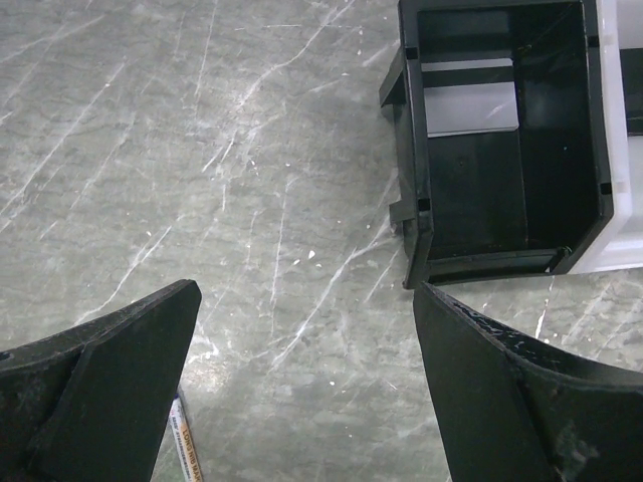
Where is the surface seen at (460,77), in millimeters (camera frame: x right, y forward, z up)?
(109, 305, 129)

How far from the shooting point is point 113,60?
302 mm

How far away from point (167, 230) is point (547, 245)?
11.25 inches

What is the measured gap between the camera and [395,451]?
31.0 centimetres

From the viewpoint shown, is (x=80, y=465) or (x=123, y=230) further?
(x=123, y=230)

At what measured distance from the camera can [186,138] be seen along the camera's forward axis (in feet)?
0.998

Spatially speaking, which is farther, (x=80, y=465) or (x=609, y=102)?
(x=609, y=102)

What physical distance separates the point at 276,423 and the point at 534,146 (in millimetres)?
289

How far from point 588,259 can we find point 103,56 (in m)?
0.387

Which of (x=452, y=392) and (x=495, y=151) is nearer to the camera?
(x=452, y=392)

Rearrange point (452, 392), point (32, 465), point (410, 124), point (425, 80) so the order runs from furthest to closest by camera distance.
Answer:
1. point (425, 80)
2. point (410, 124)
3. point (452, 392)
4. point (32, 465)

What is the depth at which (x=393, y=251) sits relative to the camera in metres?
0.310

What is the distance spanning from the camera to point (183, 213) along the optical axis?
30.4 centimetres

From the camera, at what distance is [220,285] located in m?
0.305

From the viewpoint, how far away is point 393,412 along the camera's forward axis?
1.017ft

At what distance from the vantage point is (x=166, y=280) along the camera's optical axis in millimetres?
304

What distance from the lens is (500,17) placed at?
0.244m

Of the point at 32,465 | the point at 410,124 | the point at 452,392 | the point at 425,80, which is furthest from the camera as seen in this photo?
the point at 425,80

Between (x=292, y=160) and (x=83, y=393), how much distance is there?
0.811 ft

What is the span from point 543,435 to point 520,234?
269mm

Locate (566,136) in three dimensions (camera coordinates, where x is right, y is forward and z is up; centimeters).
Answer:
(16.2, 25.7, 7.1)

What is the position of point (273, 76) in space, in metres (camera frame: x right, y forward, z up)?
(-0.036, 0.306, 0.130)

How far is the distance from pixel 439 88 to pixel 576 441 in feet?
0.957
